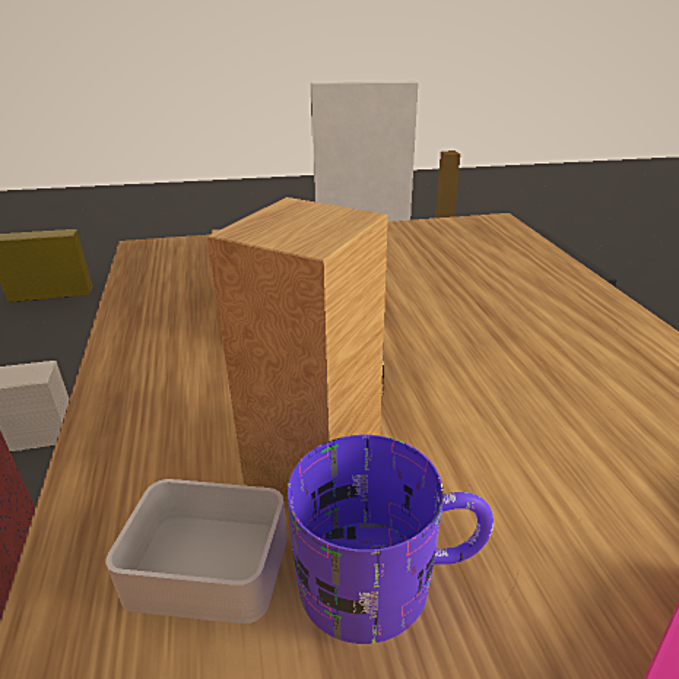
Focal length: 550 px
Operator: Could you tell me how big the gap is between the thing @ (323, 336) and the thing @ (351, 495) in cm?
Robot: approximately 1.2cm
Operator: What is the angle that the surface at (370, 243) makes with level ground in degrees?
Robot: approximately 90°
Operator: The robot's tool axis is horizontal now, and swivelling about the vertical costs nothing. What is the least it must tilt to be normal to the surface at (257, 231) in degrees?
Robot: approximately 90°
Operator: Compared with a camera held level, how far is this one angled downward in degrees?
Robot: approximately 31°
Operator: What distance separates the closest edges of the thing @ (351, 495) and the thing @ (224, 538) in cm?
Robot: approximately 1.4cm
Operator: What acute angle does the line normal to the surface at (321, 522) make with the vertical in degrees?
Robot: approximately 88°
